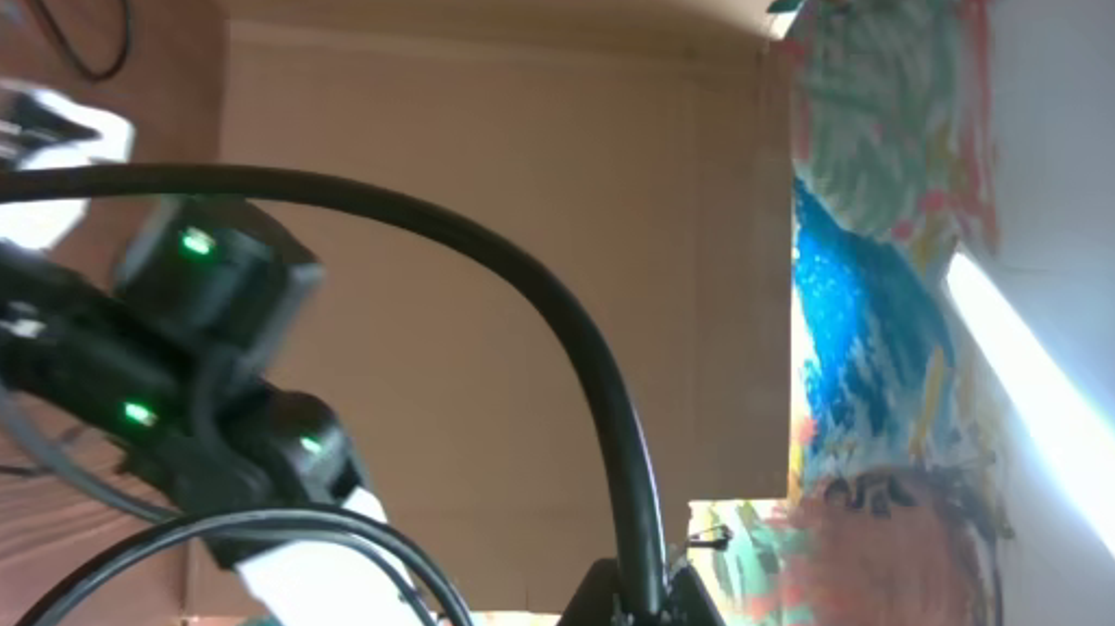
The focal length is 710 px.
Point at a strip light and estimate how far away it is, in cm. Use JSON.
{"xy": [1098, 472], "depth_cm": 171.2}
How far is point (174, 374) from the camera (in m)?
0.321
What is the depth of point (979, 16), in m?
2.520
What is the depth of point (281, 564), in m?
0.333
